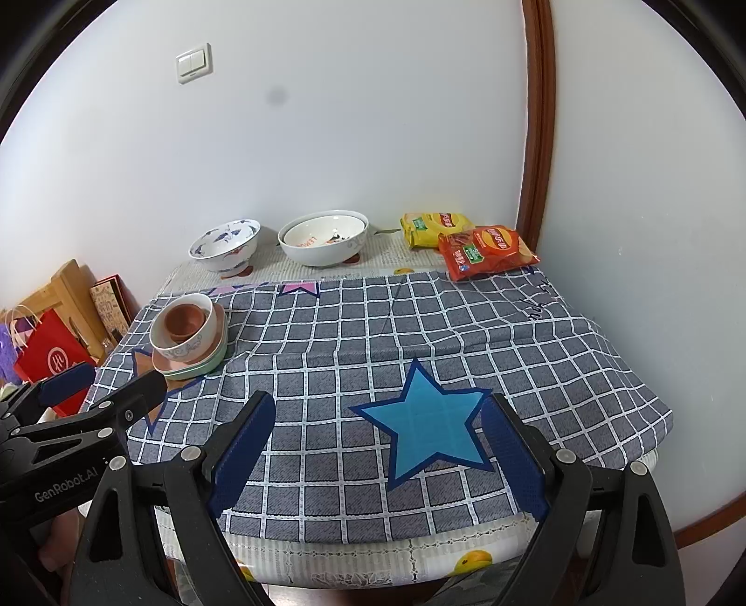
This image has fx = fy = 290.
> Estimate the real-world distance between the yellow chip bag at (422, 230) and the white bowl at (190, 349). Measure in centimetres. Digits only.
49.0
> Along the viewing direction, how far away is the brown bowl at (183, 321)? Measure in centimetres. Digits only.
39.4
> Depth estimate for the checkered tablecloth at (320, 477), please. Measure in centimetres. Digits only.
26.7
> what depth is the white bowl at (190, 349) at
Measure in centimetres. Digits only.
34.8
